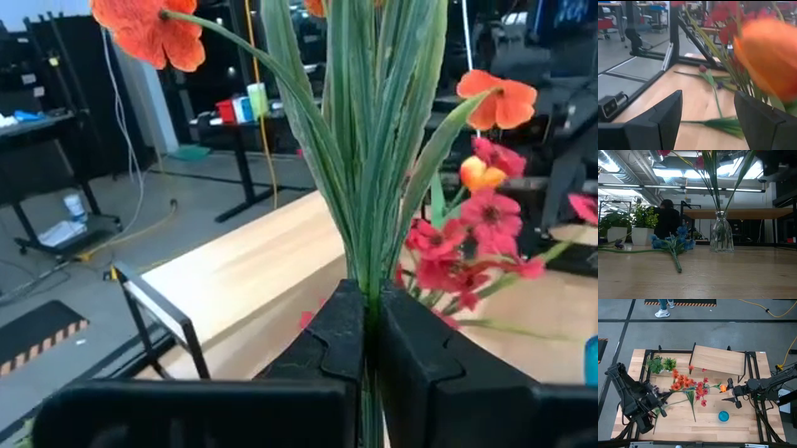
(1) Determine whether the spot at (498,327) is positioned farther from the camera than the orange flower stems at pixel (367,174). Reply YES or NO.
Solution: YES
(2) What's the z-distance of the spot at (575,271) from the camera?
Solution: 625 mm
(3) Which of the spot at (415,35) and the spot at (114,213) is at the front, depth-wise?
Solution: the spot at (415,35)
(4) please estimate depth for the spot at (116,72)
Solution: 4527 mm
